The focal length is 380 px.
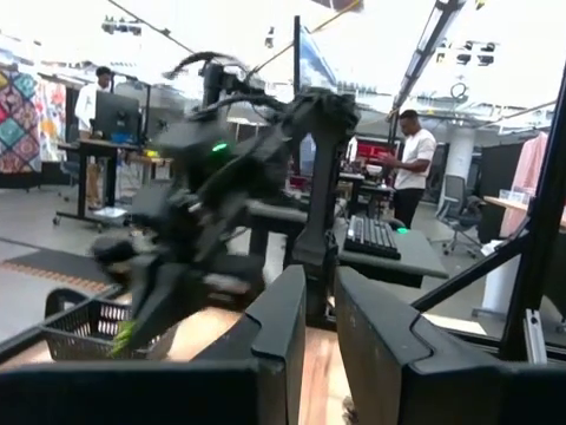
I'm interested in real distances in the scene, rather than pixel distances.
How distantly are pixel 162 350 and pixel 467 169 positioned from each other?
5.21 metres

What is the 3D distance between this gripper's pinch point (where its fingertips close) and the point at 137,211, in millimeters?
264

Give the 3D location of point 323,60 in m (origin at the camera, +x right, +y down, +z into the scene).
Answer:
(0.137, -0.509, 1.283)

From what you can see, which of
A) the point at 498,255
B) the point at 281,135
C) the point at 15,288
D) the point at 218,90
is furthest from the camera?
the point at 15,288

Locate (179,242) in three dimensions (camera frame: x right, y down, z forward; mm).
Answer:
(-95, 28, 352)

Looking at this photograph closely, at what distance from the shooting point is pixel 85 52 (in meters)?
5.13

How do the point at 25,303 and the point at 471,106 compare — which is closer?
the point at 25,303

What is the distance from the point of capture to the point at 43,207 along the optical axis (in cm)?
484.1

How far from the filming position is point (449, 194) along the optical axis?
5035mm

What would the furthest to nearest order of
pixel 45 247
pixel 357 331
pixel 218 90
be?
1. pixel 45 247
2. pixel 218 90
3. pixel 357 331

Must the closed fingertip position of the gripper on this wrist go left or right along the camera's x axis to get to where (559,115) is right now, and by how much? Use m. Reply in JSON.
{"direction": "right", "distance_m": 0.415}

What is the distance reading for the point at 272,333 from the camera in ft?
0.22

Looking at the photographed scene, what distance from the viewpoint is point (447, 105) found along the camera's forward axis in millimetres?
4696

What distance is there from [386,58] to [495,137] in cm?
177.9

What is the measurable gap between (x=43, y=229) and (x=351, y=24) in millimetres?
4015

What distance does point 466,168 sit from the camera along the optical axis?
4.98 m

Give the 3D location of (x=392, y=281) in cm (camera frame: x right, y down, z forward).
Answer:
(29.0, 18.3, 101.0)

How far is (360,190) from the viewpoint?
3709 millimetres

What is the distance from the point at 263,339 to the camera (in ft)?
0.21

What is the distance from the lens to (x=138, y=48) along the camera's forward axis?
199.51 inches

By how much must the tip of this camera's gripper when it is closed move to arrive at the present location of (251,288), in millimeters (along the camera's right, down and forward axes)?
(-39, 47, 230)

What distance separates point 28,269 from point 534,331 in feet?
10.81

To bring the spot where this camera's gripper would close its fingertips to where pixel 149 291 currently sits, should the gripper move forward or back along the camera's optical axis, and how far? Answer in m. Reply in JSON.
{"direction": "forward", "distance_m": 0.233}

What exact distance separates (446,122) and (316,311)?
4.81 meters

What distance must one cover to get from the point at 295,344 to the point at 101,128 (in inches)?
178.38

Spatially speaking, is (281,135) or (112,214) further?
(112,214)
